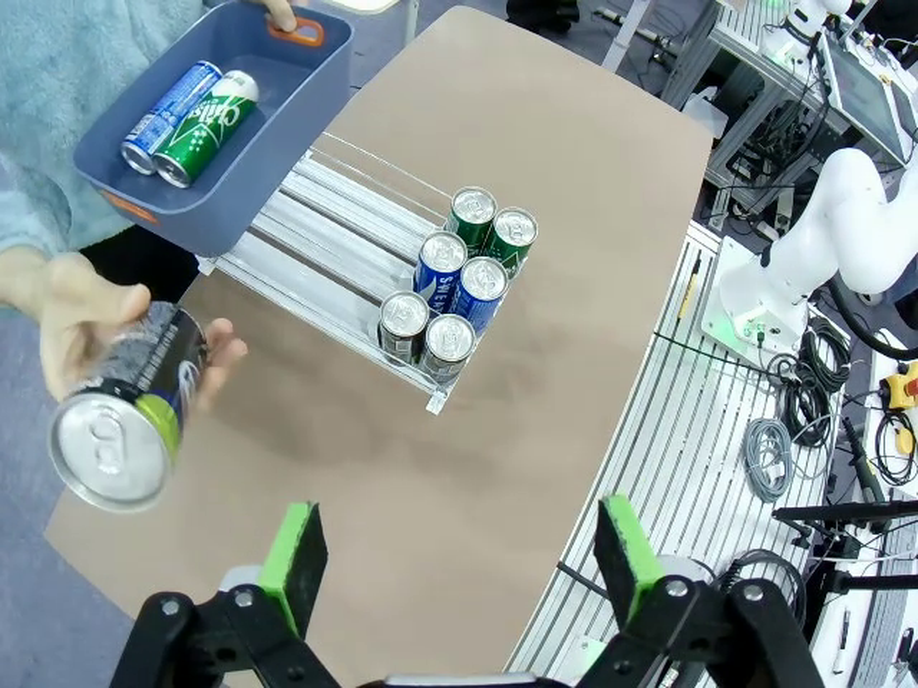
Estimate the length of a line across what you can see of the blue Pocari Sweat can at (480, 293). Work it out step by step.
Physical span ≈ 4.8 cm
Opposite edges: (459, 282), (498, 303)
Span in the image = √((498 − 459)² + (303 − 282)²) = 44 px
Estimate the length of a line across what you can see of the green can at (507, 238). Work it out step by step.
Physical span ≈ 4.6 cm
Opposite edges: (492, 231), (528, 249)
Span in the image = √((528 − 492)² + (249 − 231)²) = 40 px
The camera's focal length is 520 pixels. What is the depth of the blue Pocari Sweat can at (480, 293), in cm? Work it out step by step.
Depth = focal length × physical span ÷ span in the image = 520 × 4.8 ÷ 44 = 56.7 cm
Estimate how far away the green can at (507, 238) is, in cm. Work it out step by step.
Depth = focal length × physical span ÷ span in the image = 520 × 4.6 ÷ 40 = 59.8 cm
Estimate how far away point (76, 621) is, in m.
1.10
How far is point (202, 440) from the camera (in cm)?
57.7
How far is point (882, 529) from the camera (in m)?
0.74
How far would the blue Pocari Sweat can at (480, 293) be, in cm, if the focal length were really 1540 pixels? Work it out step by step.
Depth = focal length × physical span ÷ span in the image = 1540 × 4.8 ÷ 44 = 168.0 cm
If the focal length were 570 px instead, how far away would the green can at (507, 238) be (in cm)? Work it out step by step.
Depth = focal length × physical span ÷ span in the image = 570 × 4.6 ÷ 40 = 65.5 cm
